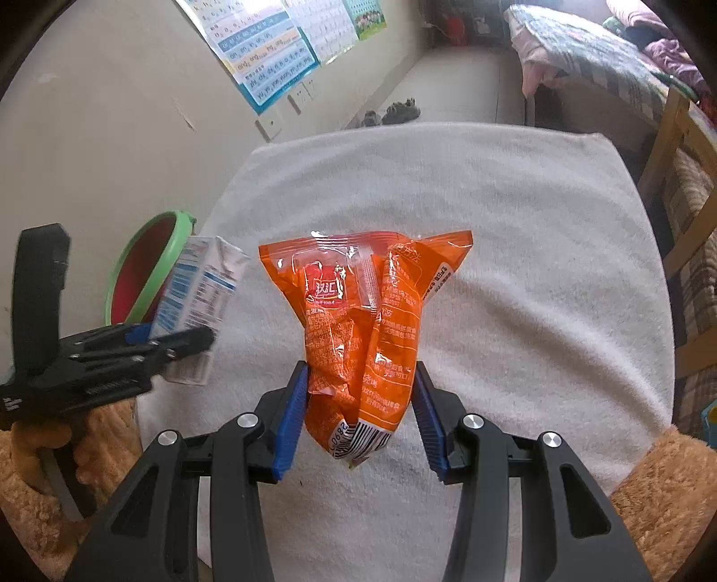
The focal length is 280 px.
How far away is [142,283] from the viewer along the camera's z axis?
1.409ft

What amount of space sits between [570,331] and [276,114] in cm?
90.8

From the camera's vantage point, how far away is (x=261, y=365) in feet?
0.709

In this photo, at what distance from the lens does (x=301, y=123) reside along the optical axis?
0.793 meters

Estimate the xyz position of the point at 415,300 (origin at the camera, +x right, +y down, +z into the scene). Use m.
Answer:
(0.024, 0.000, 0.119)

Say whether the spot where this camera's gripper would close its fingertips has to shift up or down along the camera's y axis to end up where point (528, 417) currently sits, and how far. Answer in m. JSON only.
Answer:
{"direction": "down", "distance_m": 0.035}

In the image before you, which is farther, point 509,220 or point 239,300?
point 239,300

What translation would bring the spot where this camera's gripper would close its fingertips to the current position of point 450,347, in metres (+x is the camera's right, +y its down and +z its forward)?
(0.059, -0.006, 0.044)

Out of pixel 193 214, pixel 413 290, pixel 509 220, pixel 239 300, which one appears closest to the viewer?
pixel 413 290

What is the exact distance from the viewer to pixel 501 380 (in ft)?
0.502

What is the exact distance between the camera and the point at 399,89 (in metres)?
1.176

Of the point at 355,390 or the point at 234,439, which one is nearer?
the point at 234,439

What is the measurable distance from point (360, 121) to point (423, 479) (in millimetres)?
1307

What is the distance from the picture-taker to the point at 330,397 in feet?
0.324

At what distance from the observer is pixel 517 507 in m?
0.113

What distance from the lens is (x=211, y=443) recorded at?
0.220 feet

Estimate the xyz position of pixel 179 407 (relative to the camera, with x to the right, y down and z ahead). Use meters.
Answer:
(-0.188, 0.111, 0.228)

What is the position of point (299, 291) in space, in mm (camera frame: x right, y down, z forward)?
(-28, -5, 129)

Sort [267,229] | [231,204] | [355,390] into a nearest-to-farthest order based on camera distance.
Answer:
[355,390] < [267,229] < [231,204]

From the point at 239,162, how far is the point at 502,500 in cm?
83.3

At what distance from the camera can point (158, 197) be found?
48.1 cm

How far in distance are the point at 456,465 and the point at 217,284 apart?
0.587 ft

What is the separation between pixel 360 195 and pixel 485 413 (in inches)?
8.61

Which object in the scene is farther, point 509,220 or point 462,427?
point 509,220

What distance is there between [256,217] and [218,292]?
6.11 inches

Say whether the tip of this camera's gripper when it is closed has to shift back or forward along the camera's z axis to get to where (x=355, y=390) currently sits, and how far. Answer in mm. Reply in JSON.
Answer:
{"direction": "back", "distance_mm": 29}

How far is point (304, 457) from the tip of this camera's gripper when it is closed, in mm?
96
